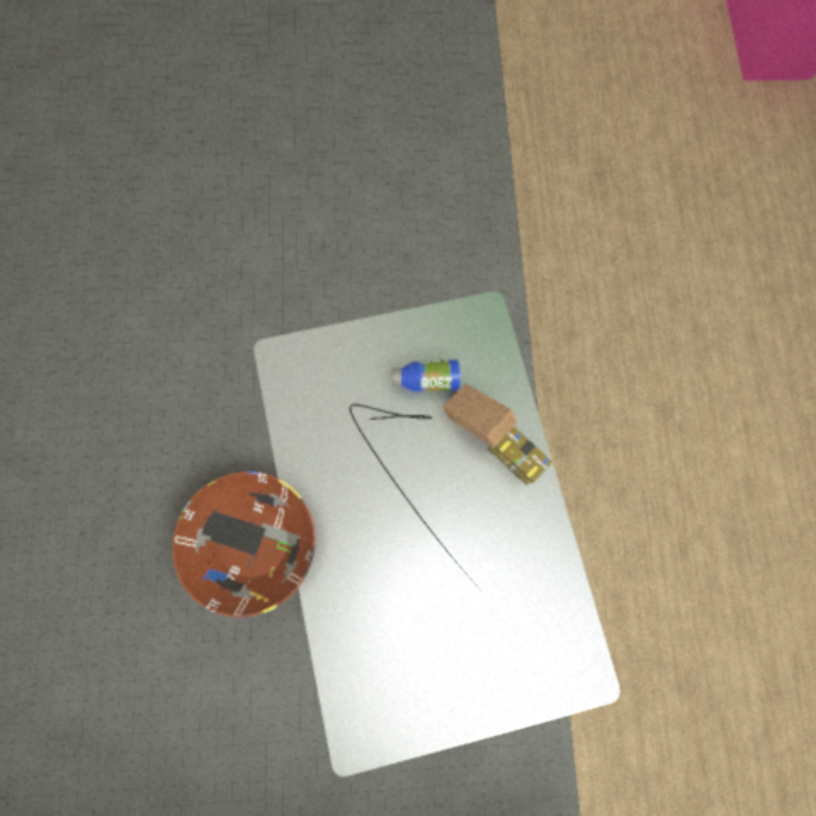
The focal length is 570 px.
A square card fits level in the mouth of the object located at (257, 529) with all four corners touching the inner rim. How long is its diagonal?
0.195m

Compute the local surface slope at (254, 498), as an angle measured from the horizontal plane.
45°

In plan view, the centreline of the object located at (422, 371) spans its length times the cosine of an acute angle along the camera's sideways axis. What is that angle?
4°

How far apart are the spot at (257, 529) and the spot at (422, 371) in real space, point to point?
0.351m

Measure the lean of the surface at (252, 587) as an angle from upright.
44°

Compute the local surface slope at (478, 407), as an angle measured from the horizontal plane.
36°

